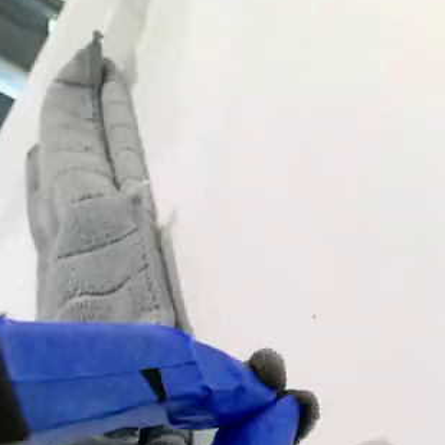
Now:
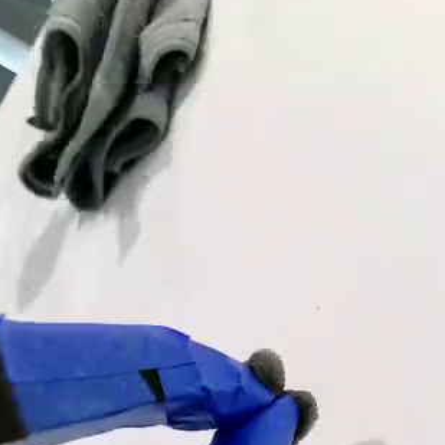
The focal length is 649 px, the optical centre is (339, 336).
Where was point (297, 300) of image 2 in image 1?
[297, 309]
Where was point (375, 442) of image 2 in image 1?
[380, 442]
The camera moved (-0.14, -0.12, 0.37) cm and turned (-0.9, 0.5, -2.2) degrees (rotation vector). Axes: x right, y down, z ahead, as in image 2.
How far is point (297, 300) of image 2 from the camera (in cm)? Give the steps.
In image 1: (297, 309)
Lens distortion: small
Without the rotation = (297, 309) rotated by (0.9, -0.5, 2.2) degrees = (293, 297)
Disparity in x = 293 - 297 = -4 px, too small to triangulate
Depth ≈ 19.3 cm
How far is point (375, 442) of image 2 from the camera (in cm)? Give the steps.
In image 1: (380, 442)
Lens distortion: small
Without the rotation = (380, 442) rotated by (0.9, -0.5, 2.2) degrees = (370, 433)
Disparity in y = 433 - 442 = -9 px, too small to triangulate
Depth ≈ 15.3 cm
